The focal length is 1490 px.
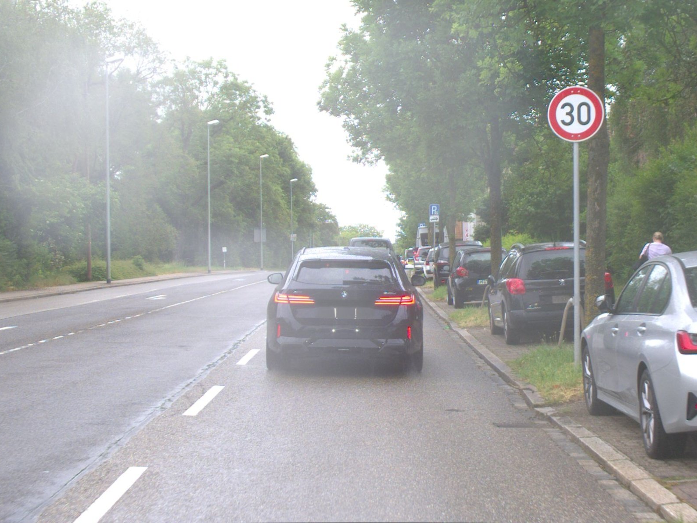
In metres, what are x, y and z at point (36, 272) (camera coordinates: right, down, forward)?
(-11.99, 0.41, 57.50)

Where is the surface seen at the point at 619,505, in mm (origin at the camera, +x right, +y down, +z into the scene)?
(1694, 1511, 9312)

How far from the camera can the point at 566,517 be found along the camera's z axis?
8.86m

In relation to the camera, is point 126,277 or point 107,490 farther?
point 126,277

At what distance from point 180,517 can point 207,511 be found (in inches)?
11.3

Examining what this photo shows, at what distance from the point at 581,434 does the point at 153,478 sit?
4.12 metres

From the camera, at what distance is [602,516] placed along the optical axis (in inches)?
344

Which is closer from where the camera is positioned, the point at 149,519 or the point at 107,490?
the point at 149,519

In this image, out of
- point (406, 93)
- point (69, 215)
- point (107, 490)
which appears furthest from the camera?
point (69, 215)

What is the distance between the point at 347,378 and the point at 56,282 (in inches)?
1803

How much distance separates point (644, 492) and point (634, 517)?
0.76 meters

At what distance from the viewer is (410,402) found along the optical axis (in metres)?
14.8

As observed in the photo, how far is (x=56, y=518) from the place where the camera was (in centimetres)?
823

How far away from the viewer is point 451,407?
14404 mm

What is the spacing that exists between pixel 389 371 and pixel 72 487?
926 cm

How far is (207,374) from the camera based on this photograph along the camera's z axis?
17071 mm

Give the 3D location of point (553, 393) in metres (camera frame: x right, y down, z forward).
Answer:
(2.09, 1.34, 15.22)

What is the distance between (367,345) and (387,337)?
0.25 m

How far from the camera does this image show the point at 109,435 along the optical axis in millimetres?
12010

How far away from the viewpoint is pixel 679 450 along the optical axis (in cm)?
981

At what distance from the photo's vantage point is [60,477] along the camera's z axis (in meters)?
9.80

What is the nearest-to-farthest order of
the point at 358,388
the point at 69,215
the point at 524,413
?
the point at 524,413 < the point at 358,388 < the point at 69,215

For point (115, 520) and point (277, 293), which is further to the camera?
point (277, 293)
